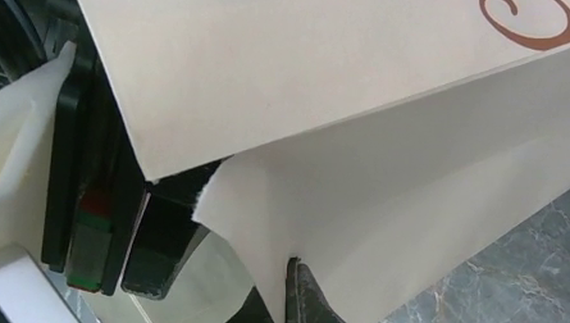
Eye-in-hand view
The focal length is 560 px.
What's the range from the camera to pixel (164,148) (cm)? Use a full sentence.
Seen from the camera, pixel (164,148) lies at a depth of 9.0cm.
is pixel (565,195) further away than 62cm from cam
No.
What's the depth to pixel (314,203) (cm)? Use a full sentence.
The camera sees pixel (314,203) at a depth of 13.3cm.
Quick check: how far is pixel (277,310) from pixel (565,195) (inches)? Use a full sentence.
Going straight from pixel (277,310) to pixel (565,195) covers 9.7in.
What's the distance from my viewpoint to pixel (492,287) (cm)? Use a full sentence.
Pixel (492,287) lies at roughly 31.0cm from the camera.
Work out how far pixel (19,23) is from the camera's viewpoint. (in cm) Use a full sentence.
The depth of pixel (19,23) is 10.9cm.
